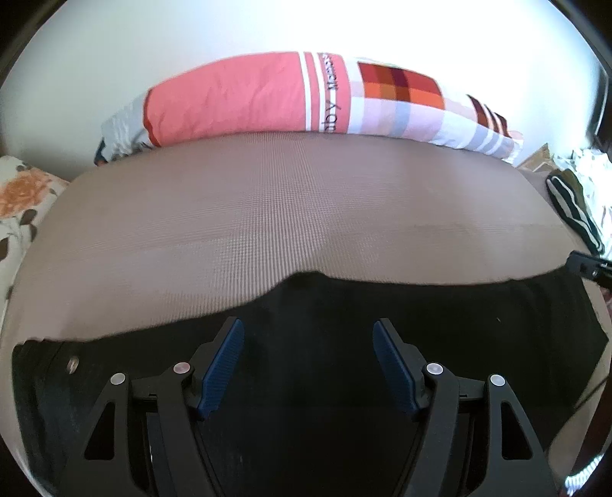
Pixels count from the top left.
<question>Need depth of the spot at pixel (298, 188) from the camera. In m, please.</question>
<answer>0.283</answer>
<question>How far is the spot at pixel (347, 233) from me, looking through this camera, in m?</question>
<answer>0.241</answer>
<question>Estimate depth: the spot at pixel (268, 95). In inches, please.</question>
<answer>12.7</answer>
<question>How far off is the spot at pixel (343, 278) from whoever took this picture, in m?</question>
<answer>0.196</answer>
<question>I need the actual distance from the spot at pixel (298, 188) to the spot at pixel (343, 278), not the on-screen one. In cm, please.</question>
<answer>14.1</answer>
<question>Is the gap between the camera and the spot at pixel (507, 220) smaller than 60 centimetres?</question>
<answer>Yep.</answer>
